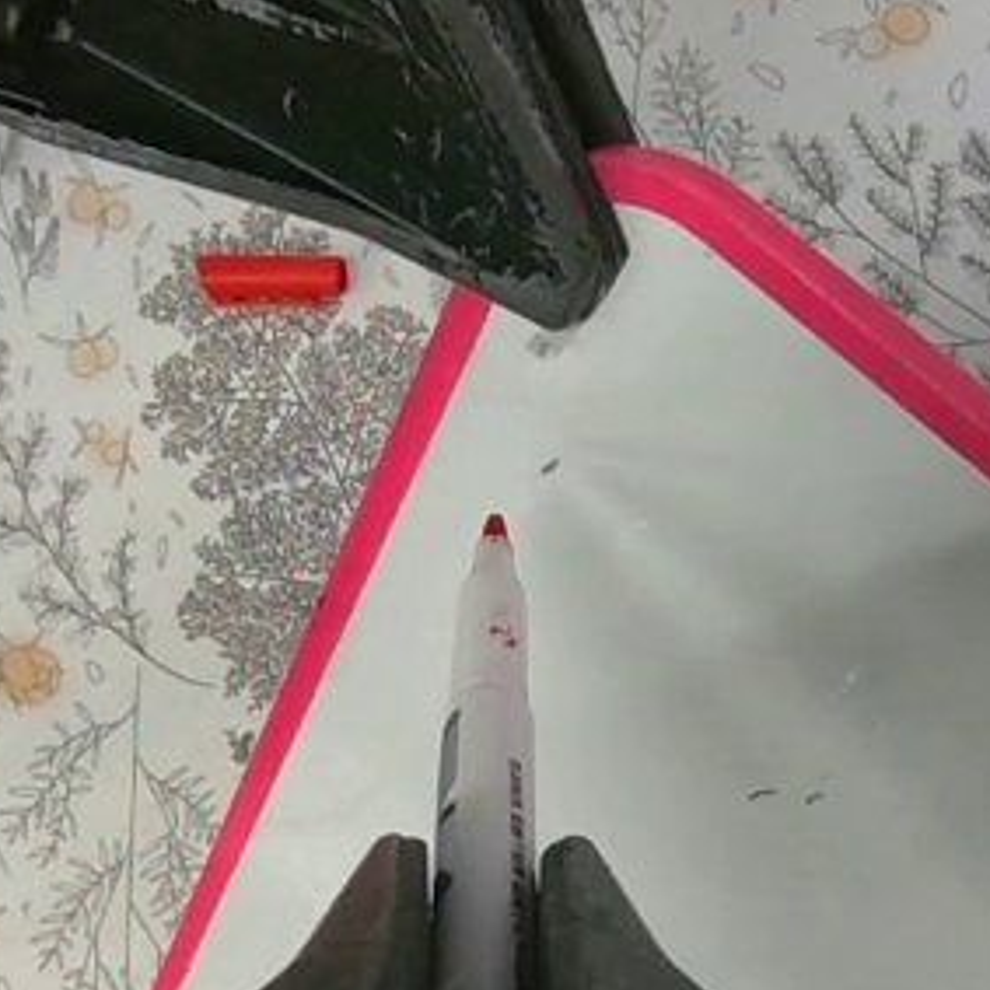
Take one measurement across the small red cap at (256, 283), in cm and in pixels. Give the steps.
True size ≈ 4.2 cm
Edges: (197, 283), (348, 283)
Apparent size = 348 − 197 = 151 px
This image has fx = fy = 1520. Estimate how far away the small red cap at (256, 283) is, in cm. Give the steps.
Distance = focal length × true size / apparent size = 1520 × 4.2 / 151 = 42.3 cm
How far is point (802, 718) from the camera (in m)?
0.194
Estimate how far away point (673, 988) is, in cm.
10.3
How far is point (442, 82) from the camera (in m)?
0.166
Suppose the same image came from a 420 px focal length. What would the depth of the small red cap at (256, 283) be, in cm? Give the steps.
Distance = focal length × true size / apparent size = 420 × 4.2 / 151 = 11.7 cm
